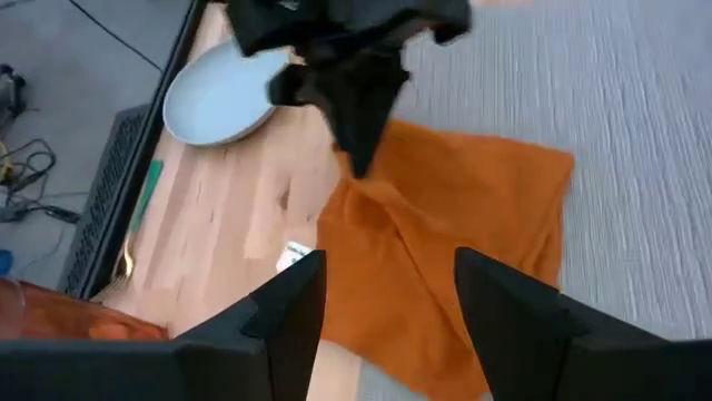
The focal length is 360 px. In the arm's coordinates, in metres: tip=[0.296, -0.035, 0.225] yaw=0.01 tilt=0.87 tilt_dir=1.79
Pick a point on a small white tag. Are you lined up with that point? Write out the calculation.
Small white tag: pixel (295, 246)
Spot straight below the gripper: (434, 350)
Gap right in the picture: about -0.140 m
Gap up in the picture: about 0.109 m
Picture right, in the arm's axes = (cos(yaw), sin(yaw)) = (cos(0.01), sin(0.01)) = (1.000, 0.010)
Picture up, in the arm's axes = (-sin(yaw), cos(yaw)) = (-0.010, 1.000)
Move = gap right * picture right + gap up * picture up = -0.140 * (1.000, 0.010) + 0.109 * (-0.010, 1.000) = (-0.141, 0.108) m
New position = tip + move = (0.296, -0.035) + (-0.141, 0.108) = (0.155, 0.073) m
Length of the move = sqrt((-0.141)^2 + 0.108^2) = 0.178 m
Lined up (within 0.02 m)? 0.178 >= 0.02, so no
